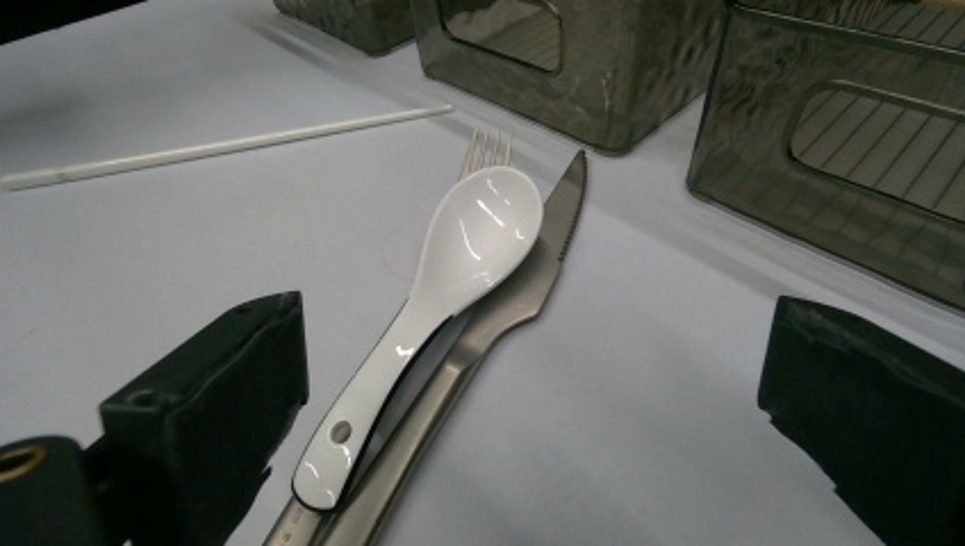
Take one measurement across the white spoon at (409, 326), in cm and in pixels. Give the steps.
Actual span ≈ 13.1 cm
Edges: (293, 481), (523, 175)
Apparent span = sqrt((523 - 293)^2 + (481 - 175)^2) = 383 px
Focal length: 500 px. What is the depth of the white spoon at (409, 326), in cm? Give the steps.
Distance = focal length * actual span / apparent span = 500 * 13.1 / 383 = 17.1 cm
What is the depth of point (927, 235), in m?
0.152
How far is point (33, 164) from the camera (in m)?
0.287
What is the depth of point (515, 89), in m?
0.252
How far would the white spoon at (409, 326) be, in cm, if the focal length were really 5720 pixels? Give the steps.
Distance = focal length * actual span / apparent span = 5720 * 13.1 / 383 = 195.6 cm
